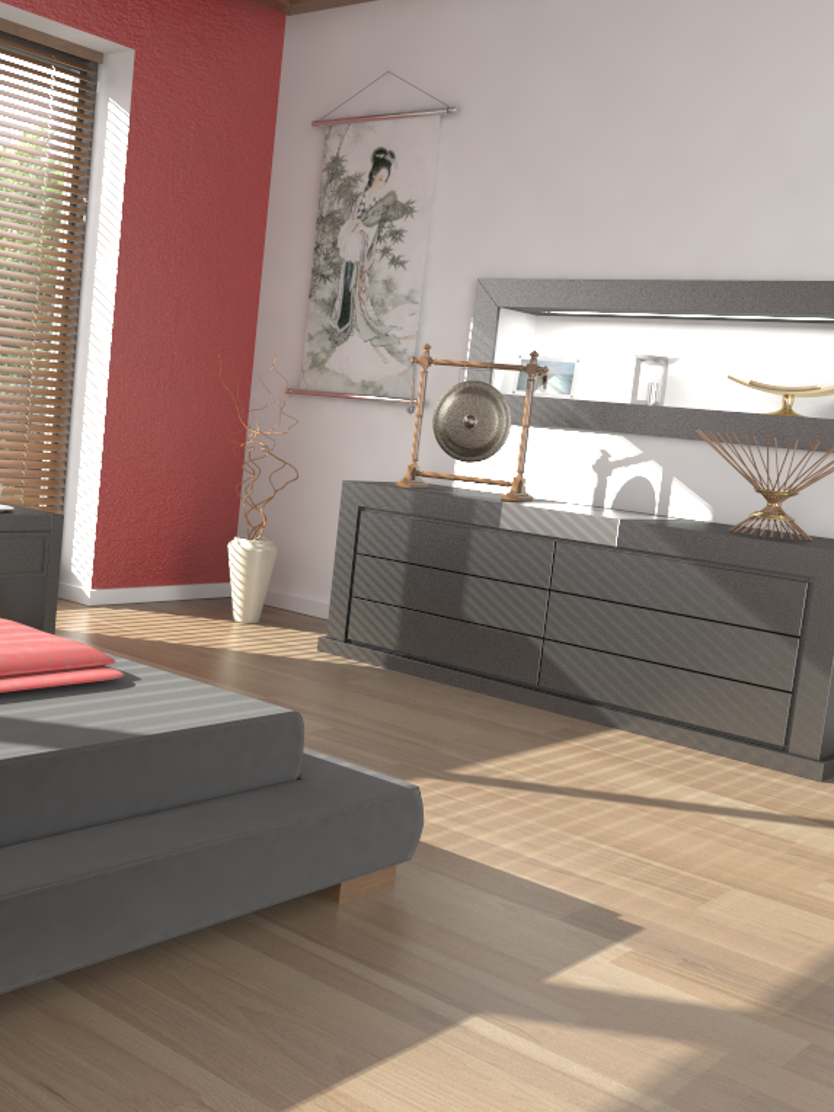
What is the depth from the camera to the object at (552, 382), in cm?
468.5
